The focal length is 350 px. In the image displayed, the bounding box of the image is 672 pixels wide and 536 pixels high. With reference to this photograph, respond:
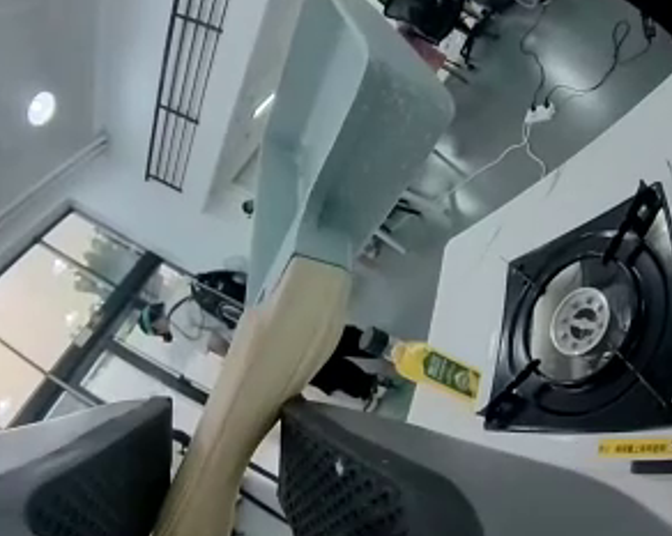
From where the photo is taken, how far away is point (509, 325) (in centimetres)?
42.1

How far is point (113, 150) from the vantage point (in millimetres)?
4789

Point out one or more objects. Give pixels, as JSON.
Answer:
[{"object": "stove", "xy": [597, 318]}, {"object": "pan", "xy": [357, 146]}]

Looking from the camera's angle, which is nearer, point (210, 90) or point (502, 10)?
point (502, 10)

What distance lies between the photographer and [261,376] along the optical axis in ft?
0.308

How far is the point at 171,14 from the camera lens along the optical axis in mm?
3375

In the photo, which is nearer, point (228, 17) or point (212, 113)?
point (228, 17)

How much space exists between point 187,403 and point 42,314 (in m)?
2.224

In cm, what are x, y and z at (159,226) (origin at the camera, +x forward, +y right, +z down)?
(476.2, -262.3, -61.1)

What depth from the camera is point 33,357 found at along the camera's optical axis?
3.065 metres

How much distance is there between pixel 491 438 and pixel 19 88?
205.09 inches

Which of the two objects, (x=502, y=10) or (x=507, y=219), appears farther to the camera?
(x=502, y=10)

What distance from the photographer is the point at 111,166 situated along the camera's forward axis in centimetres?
488.2

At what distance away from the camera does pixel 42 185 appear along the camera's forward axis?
3.729 metres

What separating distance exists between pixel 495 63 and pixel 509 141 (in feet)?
3.264

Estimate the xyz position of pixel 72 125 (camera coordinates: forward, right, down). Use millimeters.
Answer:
(4014, -3925, -2213)

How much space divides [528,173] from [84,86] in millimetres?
5543

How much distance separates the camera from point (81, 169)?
4.434 meters
